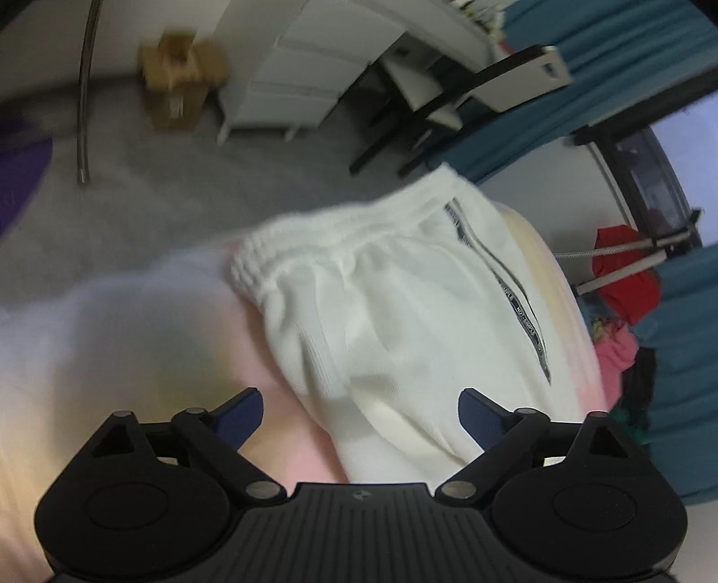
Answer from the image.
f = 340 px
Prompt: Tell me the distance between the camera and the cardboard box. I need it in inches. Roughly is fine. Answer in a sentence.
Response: Looking through the camera, the cardboard box is about 29 inches away.

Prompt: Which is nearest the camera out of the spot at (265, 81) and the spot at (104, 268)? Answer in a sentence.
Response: Comparing the spot at (265, 81) and the spot at (104, 268), the smaller distance from the camera belongs to the spot at (104, 268).

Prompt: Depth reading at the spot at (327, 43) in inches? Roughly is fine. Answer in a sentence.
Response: The distance from the camera to the spot at (327, 43) is 30 inches.

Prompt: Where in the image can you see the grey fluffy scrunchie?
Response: I can't see the grey fluffy scrunchie here.

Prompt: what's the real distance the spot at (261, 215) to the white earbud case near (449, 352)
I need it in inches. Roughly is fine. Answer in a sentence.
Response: I can't tell, because I don't see any white earbud case.

